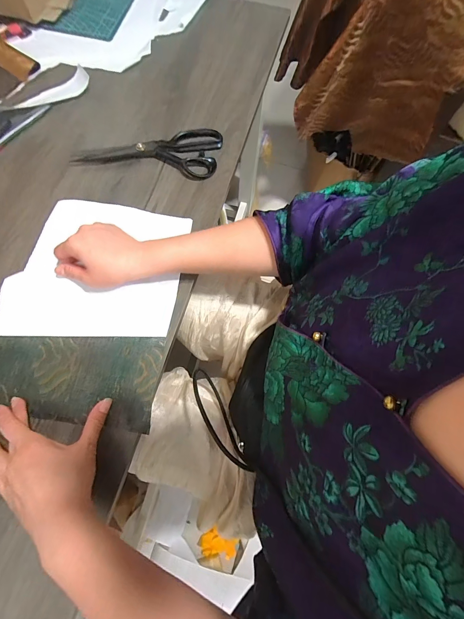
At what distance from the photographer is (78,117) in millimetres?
504

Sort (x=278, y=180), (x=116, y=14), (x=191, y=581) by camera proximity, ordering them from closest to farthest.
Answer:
(x=116, y=14) < (x=191, y=581) < (x=278, y=180)

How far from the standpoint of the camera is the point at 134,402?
1.214ft

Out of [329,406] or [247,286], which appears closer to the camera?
[329,406]

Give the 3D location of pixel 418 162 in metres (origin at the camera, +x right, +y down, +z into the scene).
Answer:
(0.161, -0.126, 0.248)

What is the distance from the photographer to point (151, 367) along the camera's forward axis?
383mm

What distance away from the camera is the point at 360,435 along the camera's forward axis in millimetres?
198

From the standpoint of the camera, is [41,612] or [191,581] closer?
[41,612]

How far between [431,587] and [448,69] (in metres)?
0.877

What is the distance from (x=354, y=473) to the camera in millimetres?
195

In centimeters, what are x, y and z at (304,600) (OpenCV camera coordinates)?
(5.3, 21.4, 21.1)

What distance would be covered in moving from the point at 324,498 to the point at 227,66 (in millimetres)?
692

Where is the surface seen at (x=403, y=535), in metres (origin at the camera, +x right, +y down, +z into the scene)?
(0.092, 0.121, 0.155)

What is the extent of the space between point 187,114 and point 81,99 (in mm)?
190

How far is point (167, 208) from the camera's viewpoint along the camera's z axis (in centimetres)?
46.6

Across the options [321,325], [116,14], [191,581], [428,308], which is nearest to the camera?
[428,308]

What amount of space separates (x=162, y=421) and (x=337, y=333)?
301 mm

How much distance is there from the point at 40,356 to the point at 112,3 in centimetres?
74.5

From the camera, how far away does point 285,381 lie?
11.75 inches

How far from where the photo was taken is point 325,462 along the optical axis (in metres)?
0.218

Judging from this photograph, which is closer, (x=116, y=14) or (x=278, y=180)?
(x=116, y=14)

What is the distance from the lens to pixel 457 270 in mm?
184

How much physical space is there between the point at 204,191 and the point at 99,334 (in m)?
0.274
